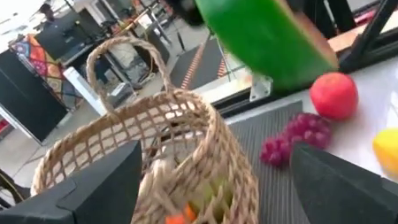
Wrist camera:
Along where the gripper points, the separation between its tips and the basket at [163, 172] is 13.0 cm.
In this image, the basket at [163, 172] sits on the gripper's left.
